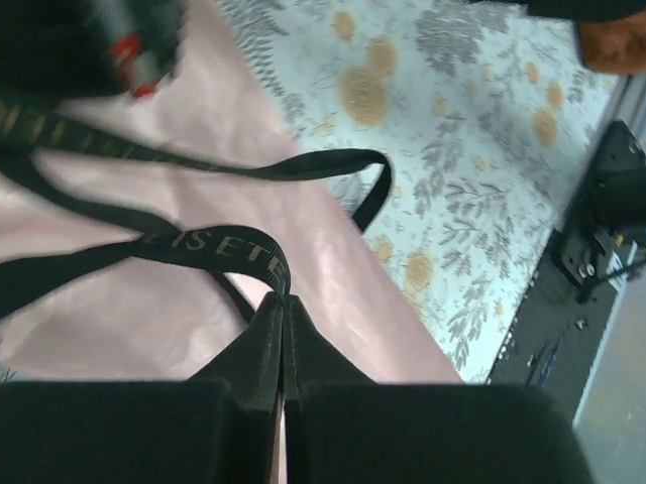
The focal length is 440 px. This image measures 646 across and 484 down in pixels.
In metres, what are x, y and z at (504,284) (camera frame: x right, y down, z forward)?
(0.162, 0.039, 0.402)

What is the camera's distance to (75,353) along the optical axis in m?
0.220

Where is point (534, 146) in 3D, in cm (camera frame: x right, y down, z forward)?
(20.6, -9.3, 43.9)

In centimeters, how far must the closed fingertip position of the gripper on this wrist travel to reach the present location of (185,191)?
13.4

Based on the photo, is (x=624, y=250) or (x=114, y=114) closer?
(x=114, y=114)

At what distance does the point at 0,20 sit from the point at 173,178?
0.119 meters

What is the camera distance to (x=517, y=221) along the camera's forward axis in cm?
41.8

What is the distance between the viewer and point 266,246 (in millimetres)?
139

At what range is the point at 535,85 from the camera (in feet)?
1.467

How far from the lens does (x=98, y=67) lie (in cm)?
14.6

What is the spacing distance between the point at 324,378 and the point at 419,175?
11.92 inches

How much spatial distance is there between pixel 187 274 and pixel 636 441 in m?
0.515

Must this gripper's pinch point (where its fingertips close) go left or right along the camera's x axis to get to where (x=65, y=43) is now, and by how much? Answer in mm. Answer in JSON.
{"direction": "left", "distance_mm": 76}

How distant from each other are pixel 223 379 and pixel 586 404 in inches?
19.03

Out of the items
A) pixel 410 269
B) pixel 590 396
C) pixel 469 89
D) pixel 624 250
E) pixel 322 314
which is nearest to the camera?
pixel 322 314

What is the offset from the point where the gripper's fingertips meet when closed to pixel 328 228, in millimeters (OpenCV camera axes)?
(16, -29, 140)

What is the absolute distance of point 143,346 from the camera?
23.6 cm

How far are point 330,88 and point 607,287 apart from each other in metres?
0.370

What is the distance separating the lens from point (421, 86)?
0.369 metres

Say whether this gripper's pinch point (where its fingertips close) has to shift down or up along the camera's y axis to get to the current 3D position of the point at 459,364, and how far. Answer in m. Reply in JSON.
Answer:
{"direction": "down", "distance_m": 0.082}

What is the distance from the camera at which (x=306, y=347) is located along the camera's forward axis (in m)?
0.096

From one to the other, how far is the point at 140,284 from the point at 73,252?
0.132ft

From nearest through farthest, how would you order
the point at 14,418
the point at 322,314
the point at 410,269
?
the point at 14,418 < the point at 322,314 < the point at 410,269

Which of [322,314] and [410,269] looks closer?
[322,314]

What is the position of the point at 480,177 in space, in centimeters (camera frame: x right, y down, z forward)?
(14.0, -5.7, 39.7)

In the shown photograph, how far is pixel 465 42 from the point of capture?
400mm

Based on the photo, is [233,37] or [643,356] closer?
[233,37]
